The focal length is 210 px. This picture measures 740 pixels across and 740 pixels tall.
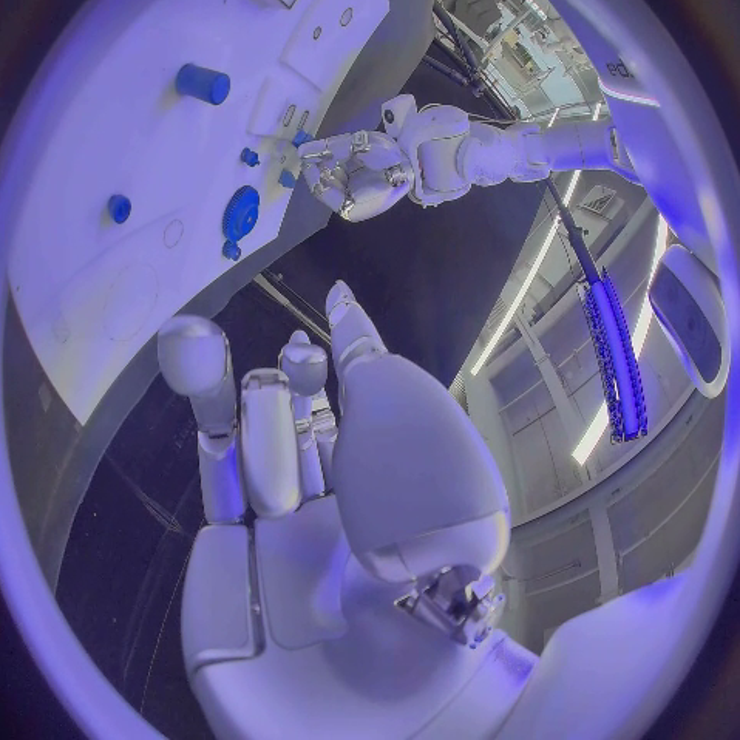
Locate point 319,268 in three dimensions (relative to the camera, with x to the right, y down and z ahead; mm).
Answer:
(-266, -431, 1023)

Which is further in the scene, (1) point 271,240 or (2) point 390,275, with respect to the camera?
(2) point 390,275

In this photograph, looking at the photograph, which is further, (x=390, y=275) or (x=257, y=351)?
(x=390, y=275)

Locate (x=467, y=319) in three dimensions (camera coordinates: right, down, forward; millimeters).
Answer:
(630, -263, 1249)

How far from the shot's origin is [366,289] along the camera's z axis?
1.112 meters

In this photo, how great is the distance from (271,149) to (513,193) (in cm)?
153.2

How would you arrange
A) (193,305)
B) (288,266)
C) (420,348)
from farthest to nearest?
1. (420,348)
2. (288,266)
3. (193,305)

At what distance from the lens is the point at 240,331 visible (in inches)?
27.41

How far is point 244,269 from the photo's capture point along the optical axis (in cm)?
31.3

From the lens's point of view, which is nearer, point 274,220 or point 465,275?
point 274,220

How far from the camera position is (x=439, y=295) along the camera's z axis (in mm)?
1178

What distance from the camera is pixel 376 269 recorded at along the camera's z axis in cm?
108.1

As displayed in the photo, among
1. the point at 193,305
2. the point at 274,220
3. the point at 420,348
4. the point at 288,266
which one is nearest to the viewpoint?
the point at 193,305

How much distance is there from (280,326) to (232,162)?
2.354 feet

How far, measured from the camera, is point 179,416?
1.649 feet

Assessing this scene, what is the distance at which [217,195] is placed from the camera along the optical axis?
0.148 meters

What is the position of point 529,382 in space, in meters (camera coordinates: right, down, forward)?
(2.078, 0.130, 2.265)

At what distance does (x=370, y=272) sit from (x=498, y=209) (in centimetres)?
91.0

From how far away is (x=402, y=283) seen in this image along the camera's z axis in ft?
3.702

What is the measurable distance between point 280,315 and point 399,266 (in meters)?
0.666

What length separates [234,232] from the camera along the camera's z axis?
0.196 meters

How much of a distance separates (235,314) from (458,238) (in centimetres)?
119.2

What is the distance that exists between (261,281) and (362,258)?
0.523 meters
